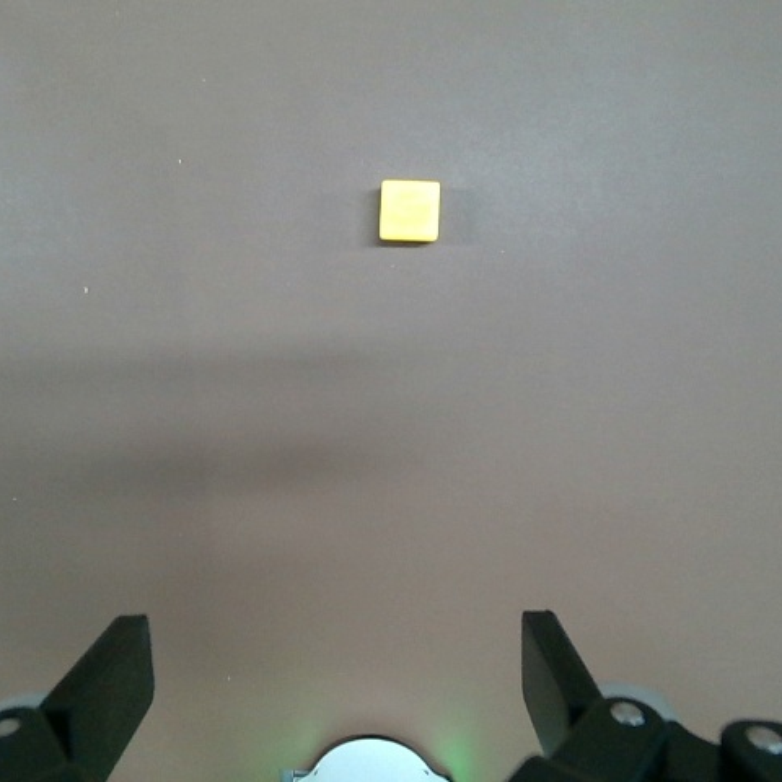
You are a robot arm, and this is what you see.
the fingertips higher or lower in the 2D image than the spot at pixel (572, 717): higher
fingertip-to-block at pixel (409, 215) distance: 44.6 cm
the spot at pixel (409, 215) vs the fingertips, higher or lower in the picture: higher
